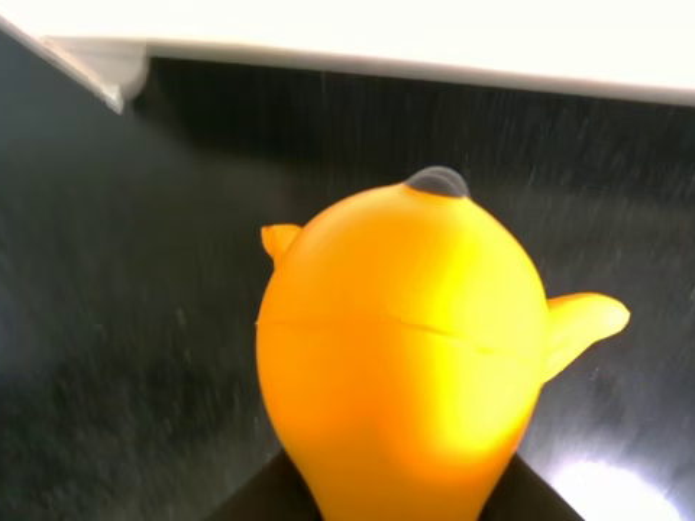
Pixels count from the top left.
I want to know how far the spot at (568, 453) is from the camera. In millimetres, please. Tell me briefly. The distance from the camera to the spot at (568, 453) is 243 millimetres.
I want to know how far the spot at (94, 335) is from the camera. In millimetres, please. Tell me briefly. The distance from the camera to the spot at (94, 335) is 305 millimetres.
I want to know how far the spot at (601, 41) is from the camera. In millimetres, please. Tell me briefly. The distance from the camera to the spot at (601, 41) is 183 millimetres.
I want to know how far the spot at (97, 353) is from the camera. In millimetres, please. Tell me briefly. The distance from the camera to the spot at (97, 353) is 302 millimetres.
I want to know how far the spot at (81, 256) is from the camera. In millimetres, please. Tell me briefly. The distance from the camera to the spot at (81, 256) is 317 millimetres.
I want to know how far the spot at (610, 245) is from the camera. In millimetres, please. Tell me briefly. The distance from the camera to the spot at (610, 245) is 257 millimetres.
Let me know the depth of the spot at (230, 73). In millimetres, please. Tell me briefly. The z-distance from the camera to the spot at (230, 73) is 324 millimetres.
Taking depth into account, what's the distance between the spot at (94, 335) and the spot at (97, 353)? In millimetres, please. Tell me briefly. From the spot at (94, 335) to the spot at (97, 353) it is 12 millimetres.
